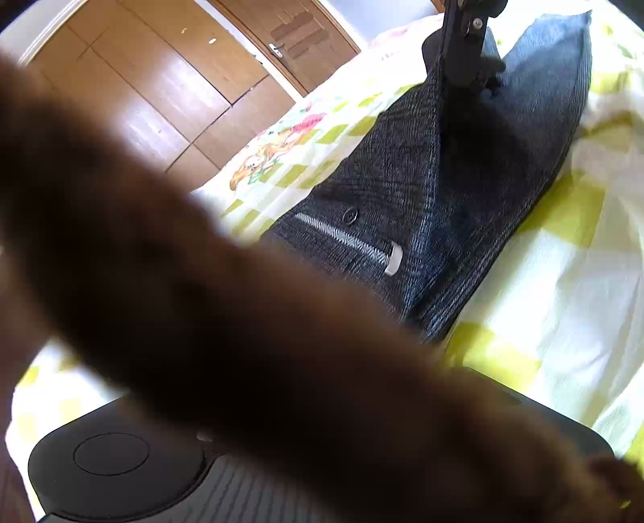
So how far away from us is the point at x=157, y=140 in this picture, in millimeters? About 1823 millimeters.
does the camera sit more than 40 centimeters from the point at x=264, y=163 Yes.
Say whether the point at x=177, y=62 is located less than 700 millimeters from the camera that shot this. No.
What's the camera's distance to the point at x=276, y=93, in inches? About 80.8 inches.
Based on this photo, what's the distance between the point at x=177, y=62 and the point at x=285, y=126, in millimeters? About 1656 millimeters.
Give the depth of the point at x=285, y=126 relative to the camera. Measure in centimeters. About 86.3 centimeters.
